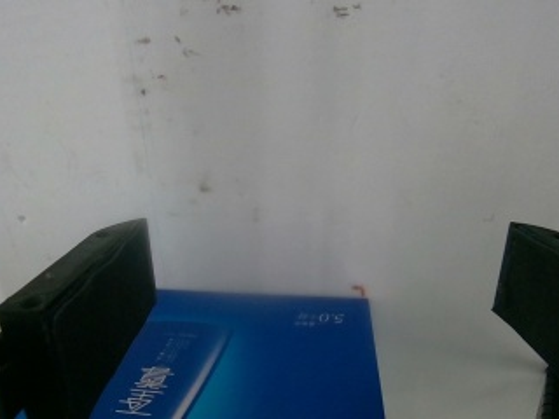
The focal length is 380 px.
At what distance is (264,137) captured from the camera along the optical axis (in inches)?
10.05

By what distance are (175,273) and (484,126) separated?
24.3 centimetres

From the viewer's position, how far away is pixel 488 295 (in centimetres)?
27.2

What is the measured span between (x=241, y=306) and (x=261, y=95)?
0.149m

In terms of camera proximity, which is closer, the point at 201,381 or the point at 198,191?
the point at 201,381

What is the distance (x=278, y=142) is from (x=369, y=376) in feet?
0.504

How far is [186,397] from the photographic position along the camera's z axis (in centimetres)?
19.9

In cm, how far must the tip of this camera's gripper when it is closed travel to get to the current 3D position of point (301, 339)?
14.7

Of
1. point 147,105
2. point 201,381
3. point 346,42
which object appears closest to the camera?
point 201,381

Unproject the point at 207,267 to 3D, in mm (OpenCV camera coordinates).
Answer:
(-56, 45, 294)

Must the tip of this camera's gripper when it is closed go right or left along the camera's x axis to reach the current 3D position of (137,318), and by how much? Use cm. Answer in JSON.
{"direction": "left", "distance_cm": 4.5}

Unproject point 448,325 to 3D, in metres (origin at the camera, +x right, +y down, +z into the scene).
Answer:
(0.128, 0.088, 0.284)

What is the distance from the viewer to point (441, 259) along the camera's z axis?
0.877 ft

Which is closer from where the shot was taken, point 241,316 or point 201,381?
point 201,381

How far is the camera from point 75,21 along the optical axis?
0.810 feet

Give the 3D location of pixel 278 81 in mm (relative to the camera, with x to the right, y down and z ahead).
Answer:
(0, -82, 242)

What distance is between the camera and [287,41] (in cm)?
23.4

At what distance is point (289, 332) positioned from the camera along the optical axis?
0.246m

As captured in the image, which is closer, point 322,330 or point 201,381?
point 201,381

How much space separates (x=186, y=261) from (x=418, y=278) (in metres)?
0.175

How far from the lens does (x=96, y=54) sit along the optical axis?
25.2 cm

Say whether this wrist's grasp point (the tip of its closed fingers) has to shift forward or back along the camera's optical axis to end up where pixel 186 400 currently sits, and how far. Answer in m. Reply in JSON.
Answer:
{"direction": "forward", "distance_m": 0.083}

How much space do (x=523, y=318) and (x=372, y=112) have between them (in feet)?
0.594

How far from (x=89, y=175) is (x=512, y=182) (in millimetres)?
295

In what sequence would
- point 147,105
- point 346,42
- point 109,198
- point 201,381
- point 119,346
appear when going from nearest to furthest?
point 119,346 < point 201,381 < point 346,42 < point 147,105 < point 109,198

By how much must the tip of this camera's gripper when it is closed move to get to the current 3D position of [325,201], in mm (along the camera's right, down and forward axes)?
(21, -13, 151)

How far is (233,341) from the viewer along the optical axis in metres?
0.240
